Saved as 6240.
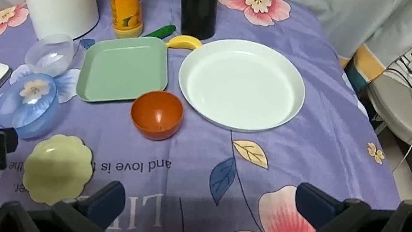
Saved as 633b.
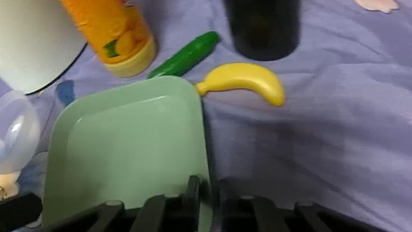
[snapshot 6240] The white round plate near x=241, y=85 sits 399 millimetres from the camera.
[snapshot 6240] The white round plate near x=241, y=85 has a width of 191 millimetres.
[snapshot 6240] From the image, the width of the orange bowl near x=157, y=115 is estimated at 66 millimetres.
